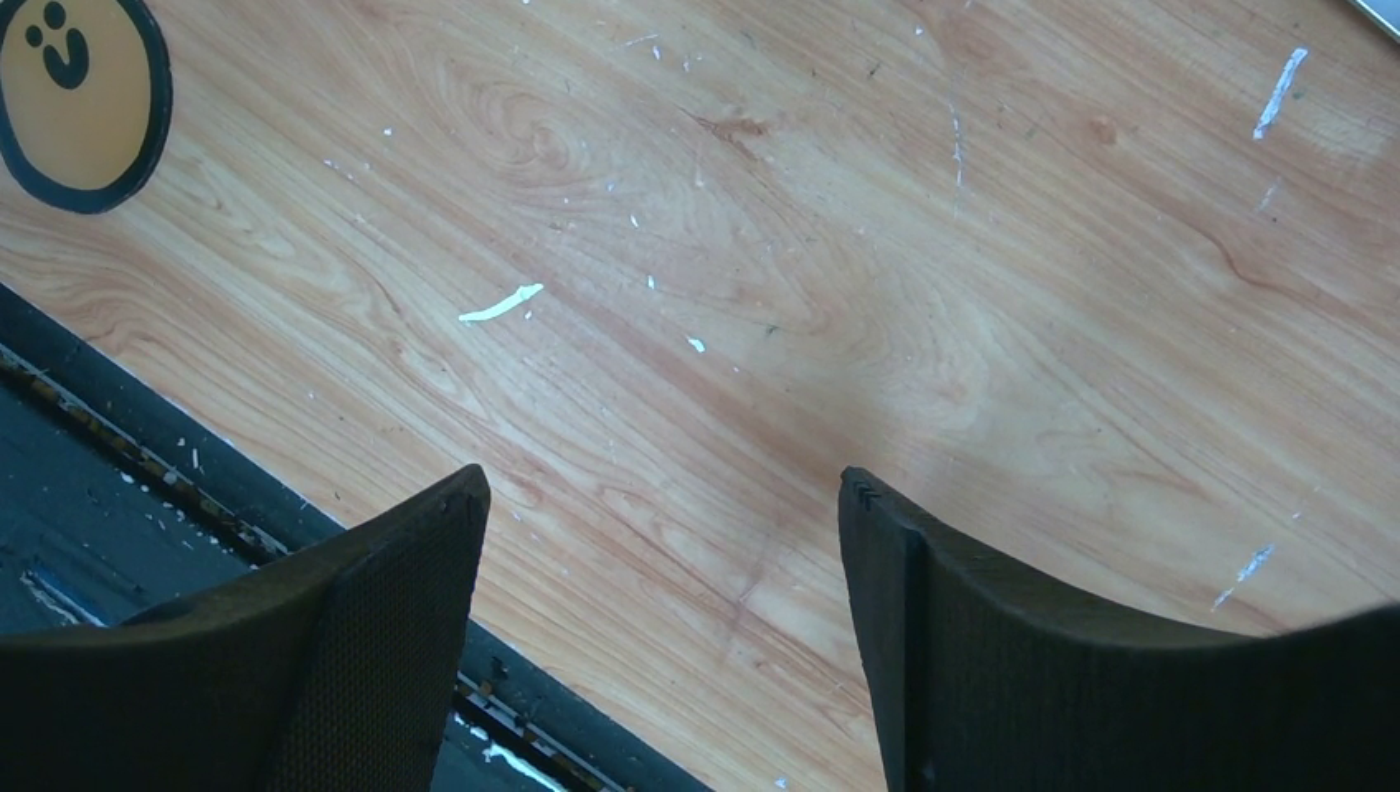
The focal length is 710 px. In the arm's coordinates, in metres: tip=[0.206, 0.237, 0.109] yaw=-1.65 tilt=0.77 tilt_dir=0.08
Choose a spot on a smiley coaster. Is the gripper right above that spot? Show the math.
Smiley coaster: at (85, 58)
Where the gripper would land: (720, 418)
Offset right in the image: about -0.240 m
Offset up in the image: about 0.131 m
Image right, in the arm's axes = (cos(yaw), sin(yaw)) = (cos(-1.65), sin(-1.65)) = (-0.079, -0.997)
Image up, in the arm's axes = (-sin(yaw), cos(yaw)) = (0.997, -0.079)
Move = offset right * image right + offset up * image up = -0.240 * (-0.079, -0.997) + 0.131 * (0.997, -0.079) = (0.150, 0.229) m
Target = tip + move = (0.206, 0.237) + (0.150, 0.229) = (0.356, 0.466) m
Length of the move = sqrt(0.150^2 + 0.229^2) = 0.274 m
Lined up (within 0.02 m)? 0.274 >= 0.02, so no
